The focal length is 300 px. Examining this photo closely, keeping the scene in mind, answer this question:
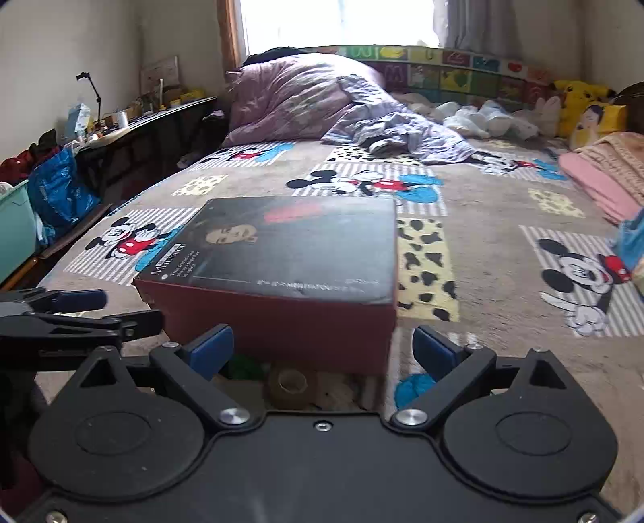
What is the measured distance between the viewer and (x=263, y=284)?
26.5cm

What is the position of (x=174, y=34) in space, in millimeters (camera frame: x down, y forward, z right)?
(-1536, 1411, -1012)

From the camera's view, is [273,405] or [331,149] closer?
[273,405]

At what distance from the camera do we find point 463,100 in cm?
135.6

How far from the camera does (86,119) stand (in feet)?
3.73

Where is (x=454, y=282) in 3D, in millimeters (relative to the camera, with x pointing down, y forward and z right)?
(32, 403, 188)

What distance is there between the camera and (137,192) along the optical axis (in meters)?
1.75

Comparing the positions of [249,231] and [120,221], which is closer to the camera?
[249,231]

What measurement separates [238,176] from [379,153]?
444 millimetres

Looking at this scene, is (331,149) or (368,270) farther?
(331,149)

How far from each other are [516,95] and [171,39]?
2.21 metres

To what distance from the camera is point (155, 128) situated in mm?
1831

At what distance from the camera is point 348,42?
135.6cm

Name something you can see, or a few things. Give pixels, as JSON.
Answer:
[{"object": "blue bag", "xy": [56, 193]}, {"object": "cluttered desk", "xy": [133, 121]}]

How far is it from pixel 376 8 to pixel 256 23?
0.73 metres

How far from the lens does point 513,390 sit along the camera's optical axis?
5.8 centimetres

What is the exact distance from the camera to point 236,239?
33.4 cm

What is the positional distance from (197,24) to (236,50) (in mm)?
373
